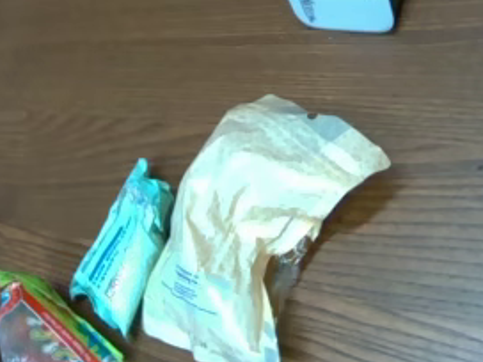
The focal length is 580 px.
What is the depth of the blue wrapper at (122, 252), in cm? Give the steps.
True span: about 11.4 cm
Opposite edges: (97, 312), (153, 180)
Apparent span = sqrt((153 - 97)^2 + (312 - 180)^2) = 143 px
Depth = focal length * true span / apparent span = 580 * 11.4 / 143 = 46.2 cm
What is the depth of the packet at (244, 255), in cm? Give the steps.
True span: about 19.2 cm
Opposite edges: (195, 358), (313, 115)
Apparent span = sqrt((313 - 195)^2 + (358 - 115)^2) = 270 px
Depth = focal length * true span / apparent span = 580 * 19.2 / 270 = 41.2 cm
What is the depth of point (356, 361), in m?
0.38
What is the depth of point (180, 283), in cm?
40.4
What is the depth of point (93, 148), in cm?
56.0
